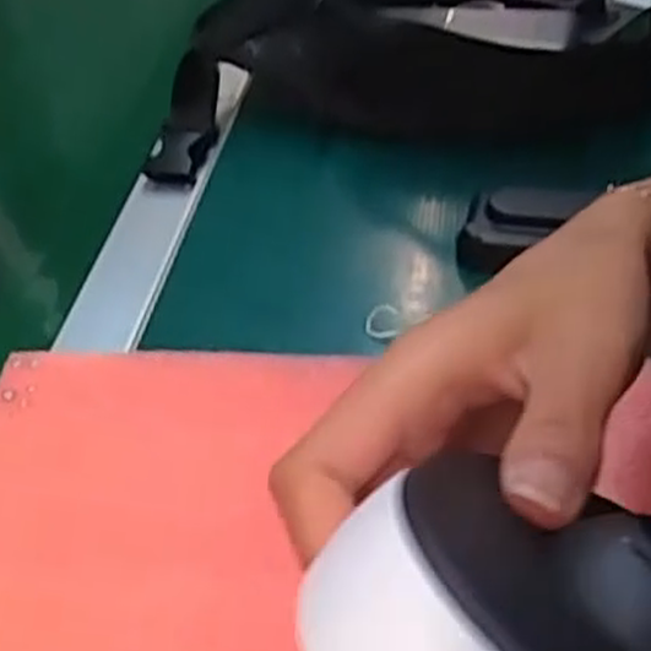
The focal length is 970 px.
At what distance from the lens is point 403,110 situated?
54.4cm

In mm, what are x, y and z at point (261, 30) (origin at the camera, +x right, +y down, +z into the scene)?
(-37, -170, 575)

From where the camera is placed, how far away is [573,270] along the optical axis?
0.235 metres

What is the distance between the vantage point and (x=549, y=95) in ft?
1.692

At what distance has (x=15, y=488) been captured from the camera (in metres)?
0.388

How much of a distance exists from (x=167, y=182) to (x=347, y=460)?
1.245ft

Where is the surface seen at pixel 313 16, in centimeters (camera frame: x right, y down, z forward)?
(-0.7, -17.4, 56.1)

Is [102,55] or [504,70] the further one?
[102,55]

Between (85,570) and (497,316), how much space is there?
0.696 ft

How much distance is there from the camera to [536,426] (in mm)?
198

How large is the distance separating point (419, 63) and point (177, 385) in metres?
0.225

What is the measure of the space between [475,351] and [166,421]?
0.220 metres

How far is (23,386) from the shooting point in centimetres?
43.5

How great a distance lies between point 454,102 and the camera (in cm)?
53.0

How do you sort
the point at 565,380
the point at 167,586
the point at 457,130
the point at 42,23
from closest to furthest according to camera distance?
the point at 565,380 → the point at 167,586 → the point at 457,130 → the point at 42,23

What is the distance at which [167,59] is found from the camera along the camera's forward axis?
4.644 ft

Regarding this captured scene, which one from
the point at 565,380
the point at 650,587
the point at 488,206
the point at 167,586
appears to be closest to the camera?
the point at 650,587

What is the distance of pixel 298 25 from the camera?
563 mm

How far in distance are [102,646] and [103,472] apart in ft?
0.253

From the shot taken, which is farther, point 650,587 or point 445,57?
point 445,57

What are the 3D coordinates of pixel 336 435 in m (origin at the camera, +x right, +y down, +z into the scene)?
(0.002, 0.024, 0.210)

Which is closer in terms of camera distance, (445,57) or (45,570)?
(45,570)

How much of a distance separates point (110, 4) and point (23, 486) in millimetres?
1134
